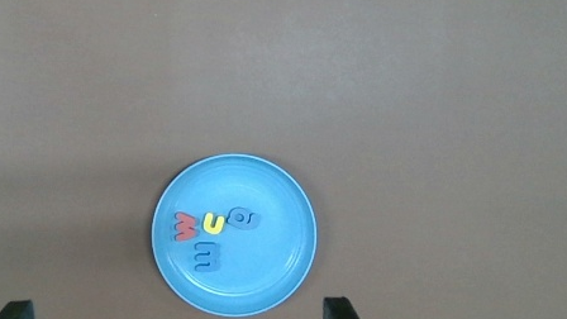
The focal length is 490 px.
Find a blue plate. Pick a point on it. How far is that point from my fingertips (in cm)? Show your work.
Where the fingertips would meet: at (180, 305), depth ≈ 16.4 cm
Blue plate: at (233, 233), depth ≈ 60.7 cm
Ahead = object depth − fingertip depth = 60.7 − 16.4 = 44.3 cm
Right of the fingertips ≈ 3.6 cm
Down from the fingertips ≈ 7.2 cm
Distance = √(ahead² + right² + down²) = √(44.3² + 3.6² + 7.2²) = 45.0 cm
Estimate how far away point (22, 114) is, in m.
0.613
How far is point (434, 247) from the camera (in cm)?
60.7
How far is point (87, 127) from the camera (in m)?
0.612
